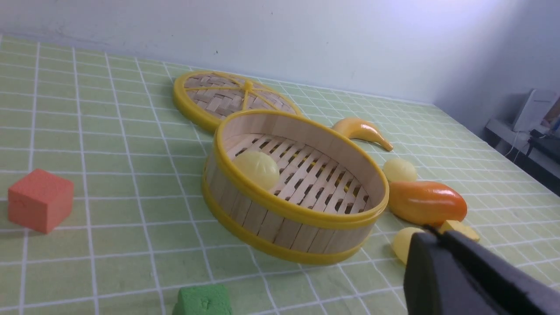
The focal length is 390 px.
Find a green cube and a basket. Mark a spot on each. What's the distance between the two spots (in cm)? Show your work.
Green cube: pixel (203, 300), depth ≈ 28.8 cm
Basket: pixel (306, 221), depth ≈ 37.9 cm
Gap across the image ≈ 9.2 cm
Depth gap = 37.9 − 28.8 = 9.1 cm
Straight-line distance = √(gap across the image² + depth gap²) = √(9.2² + 9.1²) = 12.9 cm
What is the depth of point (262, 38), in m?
0.783
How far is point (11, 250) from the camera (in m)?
0.303
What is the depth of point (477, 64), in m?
1.111
